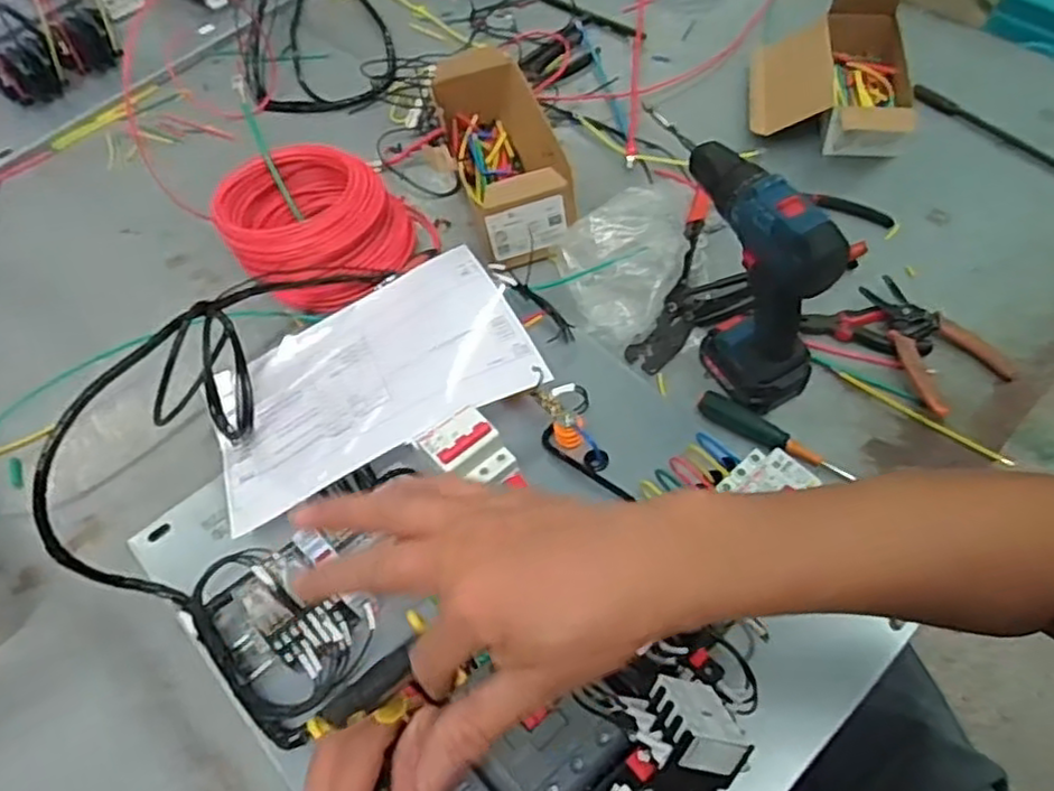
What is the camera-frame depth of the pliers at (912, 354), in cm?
72.2
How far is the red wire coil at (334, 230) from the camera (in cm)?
80.6
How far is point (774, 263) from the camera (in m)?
0.619
